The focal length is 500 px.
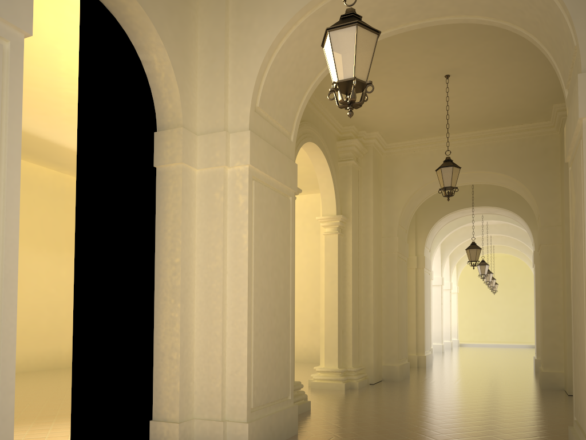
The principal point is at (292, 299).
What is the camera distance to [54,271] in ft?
55.4

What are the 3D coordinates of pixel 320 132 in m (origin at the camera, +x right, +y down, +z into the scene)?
(0.62, -3.84, 11.50)

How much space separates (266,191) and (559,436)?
5431mm

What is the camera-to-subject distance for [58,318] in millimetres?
17032

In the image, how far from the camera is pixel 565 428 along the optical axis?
7.80 metres

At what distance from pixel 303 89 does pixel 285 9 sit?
49.1 inches

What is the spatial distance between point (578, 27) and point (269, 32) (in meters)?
3.39

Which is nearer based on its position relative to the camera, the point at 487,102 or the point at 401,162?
the point at 487,102

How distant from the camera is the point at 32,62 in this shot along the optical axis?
32.3 ft

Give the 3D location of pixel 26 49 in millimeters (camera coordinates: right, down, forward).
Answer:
(-4992, -4678, 9370)

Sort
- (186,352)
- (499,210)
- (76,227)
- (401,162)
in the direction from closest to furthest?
(76,227), (186,352), (401,162), (499,210)

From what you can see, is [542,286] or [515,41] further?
[542,286]

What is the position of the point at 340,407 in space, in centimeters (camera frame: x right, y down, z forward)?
(92, 206, 964)

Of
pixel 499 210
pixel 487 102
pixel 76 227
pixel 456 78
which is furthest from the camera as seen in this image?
pixel 499 210

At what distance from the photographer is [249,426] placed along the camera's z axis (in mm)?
6027

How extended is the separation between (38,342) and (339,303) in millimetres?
10264

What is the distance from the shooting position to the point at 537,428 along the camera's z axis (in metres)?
7.75

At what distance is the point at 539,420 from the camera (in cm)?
837

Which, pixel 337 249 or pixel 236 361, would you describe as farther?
pixel 337 249

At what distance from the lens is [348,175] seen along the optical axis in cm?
1277

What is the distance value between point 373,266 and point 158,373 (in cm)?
823

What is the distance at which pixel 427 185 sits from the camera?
45.8 ft

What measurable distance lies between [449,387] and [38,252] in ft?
43.7
